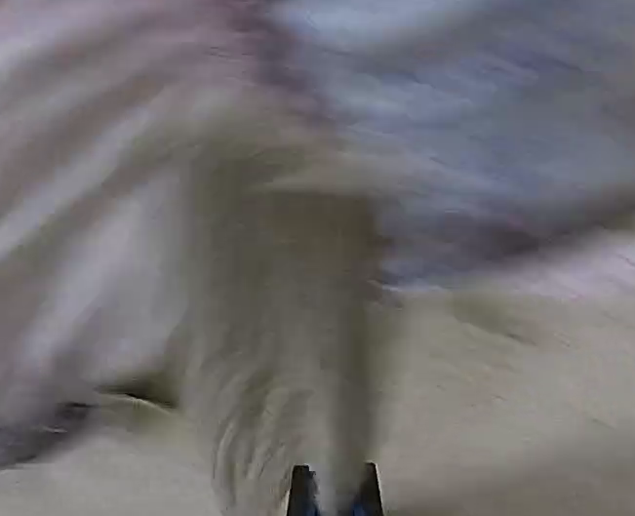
estimated depth of the surface at (490, 81): 0.242 m.
distance from camera to the surface at (61, 423): 0.336 m.
camera depth of the surface at (36, 411): 0.330 m.
the surface at (533, 397) depth estimate: 0.199 m.
the surface at (420, 238) z distance from camera: 0.287 m.
